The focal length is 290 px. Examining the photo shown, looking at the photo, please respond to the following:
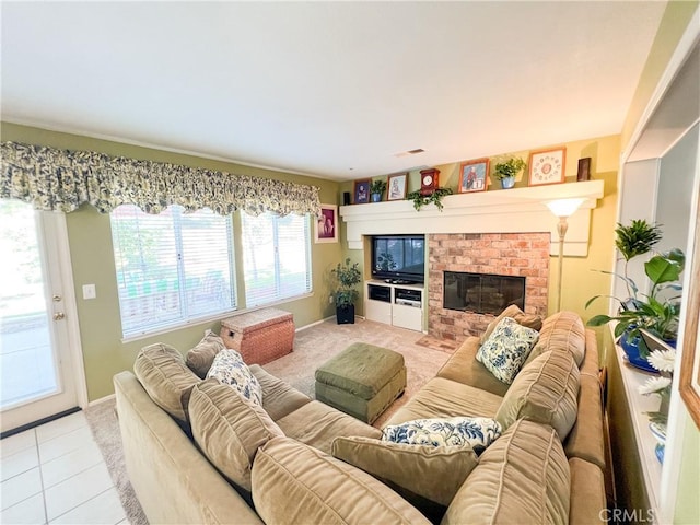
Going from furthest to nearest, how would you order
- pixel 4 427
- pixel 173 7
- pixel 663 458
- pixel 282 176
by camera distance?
pixel 282 176 → pixel 4 427 → pixel 173 7 → pixel 663 458

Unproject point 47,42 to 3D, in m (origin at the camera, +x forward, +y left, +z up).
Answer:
(1.34, 1.39, 1.01)

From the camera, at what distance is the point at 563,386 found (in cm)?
128

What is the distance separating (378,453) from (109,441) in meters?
2.35

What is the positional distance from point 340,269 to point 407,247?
1198 mm

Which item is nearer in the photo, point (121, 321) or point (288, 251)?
point (121, 321)

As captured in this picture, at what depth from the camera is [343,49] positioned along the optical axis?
146cm

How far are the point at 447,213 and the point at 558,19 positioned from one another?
2.67 m

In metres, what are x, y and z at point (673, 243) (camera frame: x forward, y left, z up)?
(2.17, -2.40, 0.14)

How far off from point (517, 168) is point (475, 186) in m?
0.49

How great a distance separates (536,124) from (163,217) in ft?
12.0

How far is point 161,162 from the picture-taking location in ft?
9.73

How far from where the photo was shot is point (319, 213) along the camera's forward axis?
4.62 m

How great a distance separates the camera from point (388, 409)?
2.50 meters

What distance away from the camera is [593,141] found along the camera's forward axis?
9.78 feet

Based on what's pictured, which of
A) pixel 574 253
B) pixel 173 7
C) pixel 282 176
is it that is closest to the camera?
pixel 173 7

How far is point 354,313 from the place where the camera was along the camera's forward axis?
16.2ft

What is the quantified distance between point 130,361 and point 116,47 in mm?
2706

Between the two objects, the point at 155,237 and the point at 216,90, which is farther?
the point at 155,237

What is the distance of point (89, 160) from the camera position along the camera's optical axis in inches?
97.9

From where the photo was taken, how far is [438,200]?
3820mm

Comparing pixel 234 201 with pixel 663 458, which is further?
pixel 234 201

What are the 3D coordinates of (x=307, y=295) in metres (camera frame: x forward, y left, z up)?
(4.62, 0.66, -0.53)
